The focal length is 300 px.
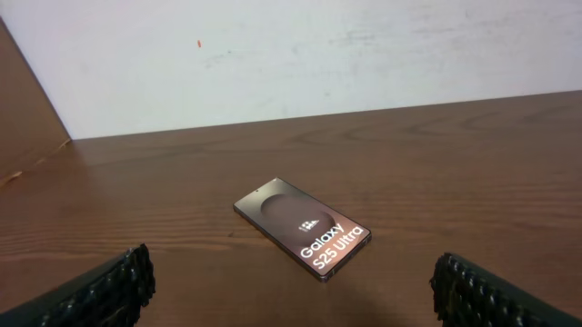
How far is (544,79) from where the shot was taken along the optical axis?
1.817 ft

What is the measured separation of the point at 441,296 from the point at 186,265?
10.84 inches

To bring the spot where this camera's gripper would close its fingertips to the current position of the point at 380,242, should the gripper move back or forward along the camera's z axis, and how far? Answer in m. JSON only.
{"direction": "forward", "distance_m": 0.208}

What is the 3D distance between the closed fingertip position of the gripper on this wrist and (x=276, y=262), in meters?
0.216

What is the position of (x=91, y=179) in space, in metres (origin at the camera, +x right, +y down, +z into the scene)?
(-0.340, 0.026, 0.494)

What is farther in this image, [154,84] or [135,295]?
[154,84]

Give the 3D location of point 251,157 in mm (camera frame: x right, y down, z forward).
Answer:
(-68, -10, 485)

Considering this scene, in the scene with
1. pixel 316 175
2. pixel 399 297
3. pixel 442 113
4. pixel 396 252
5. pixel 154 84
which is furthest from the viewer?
pixel 154 84

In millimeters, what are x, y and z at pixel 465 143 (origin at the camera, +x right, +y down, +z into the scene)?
(258, -31, 441)

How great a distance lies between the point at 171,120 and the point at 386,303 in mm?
538

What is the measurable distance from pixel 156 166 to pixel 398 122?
430 mm

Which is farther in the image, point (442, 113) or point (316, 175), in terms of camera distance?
point (442, 113)

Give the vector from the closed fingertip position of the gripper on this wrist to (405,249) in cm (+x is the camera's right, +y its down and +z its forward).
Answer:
(11.2, 5.1, 19.7)

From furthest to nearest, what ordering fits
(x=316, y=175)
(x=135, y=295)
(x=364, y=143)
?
1. (x=364, y=143)
2. (x=316, y=175)
3. (x=135, y=295)

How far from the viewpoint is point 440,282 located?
0.096m

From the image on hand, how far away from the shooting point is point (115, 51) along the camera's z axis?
543 mm

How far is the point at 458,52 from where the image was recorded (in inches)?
20.87

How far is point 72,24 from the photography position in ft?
1.703

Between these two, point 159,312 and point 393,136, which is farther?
point 393,136

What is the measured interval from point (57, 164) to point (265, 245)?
0.490m

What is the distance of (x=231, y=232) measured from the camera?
1.133 feet

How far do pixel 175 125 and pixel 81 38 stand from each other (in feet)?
0.728

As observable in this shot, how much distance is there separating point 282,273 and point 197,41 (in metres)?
0.439

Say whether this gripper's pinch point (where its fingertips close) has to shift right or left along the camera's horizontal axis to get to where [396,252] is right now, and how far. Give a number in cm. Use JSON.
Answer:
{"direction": "right", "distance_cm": 10.3}

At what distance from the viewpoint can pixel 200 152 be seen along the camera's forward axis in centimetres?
52.7

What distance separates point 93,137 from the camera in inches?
25.34

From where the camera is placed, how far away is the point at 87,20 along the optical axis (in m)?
0.516
